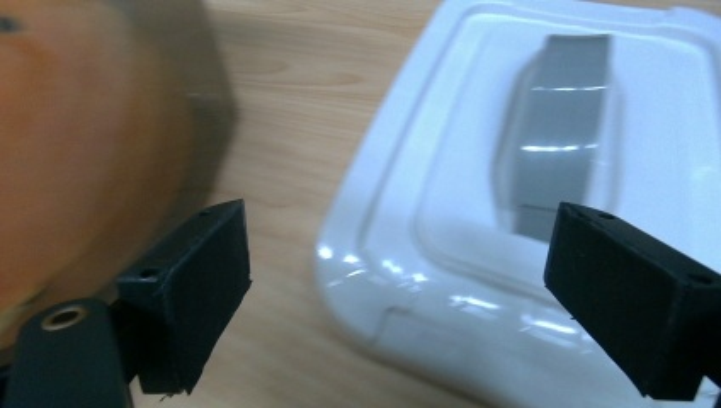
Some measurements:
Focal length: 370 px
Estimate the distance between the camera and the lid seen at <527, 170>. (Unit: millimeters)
137 millimeters

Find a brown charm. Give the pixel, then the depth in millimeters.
Not in this picture

